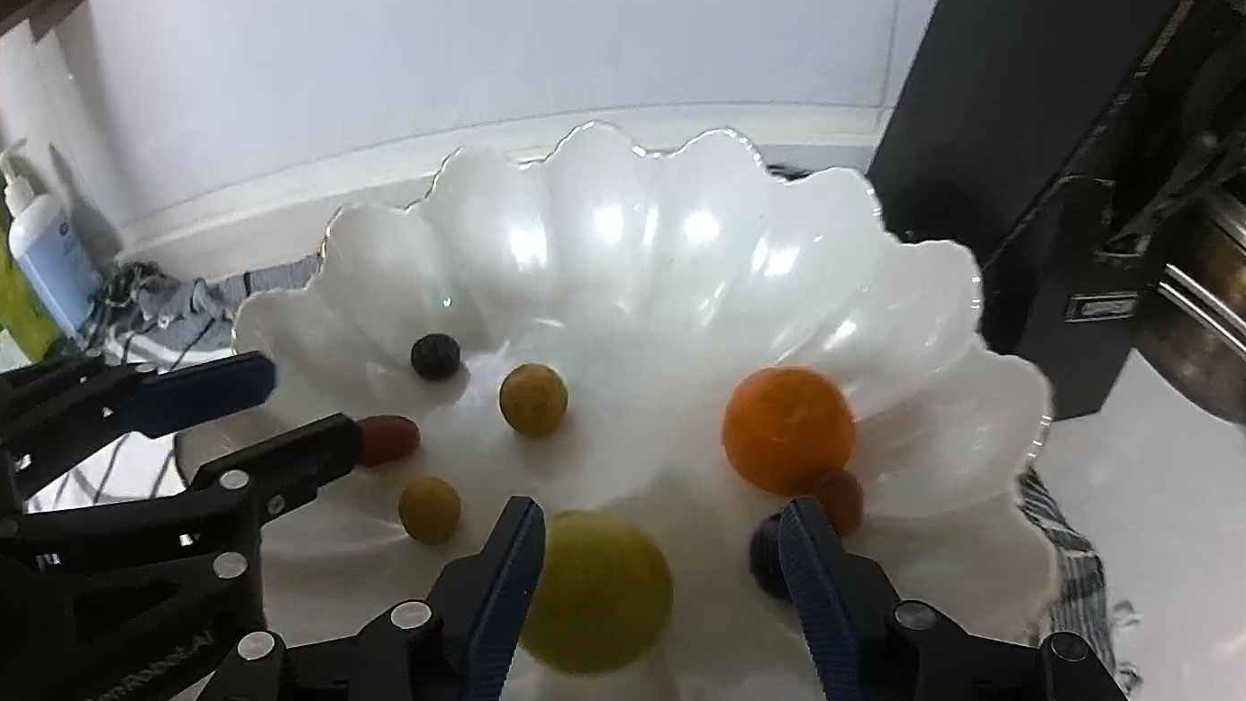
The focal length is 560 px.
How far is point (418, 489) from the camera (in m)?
0.175
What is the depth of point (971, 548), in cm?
13.1
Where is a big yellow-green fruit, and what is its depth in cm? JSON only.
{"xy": [601, 595], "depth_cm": 13.0}
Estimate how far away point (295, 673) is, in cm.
6.1
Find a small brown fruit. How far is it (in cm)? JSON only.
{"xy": [840, 496], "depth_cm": 15.9}
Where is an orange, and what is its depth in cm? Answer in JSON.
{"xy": [787, 428], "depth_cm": 17.2}
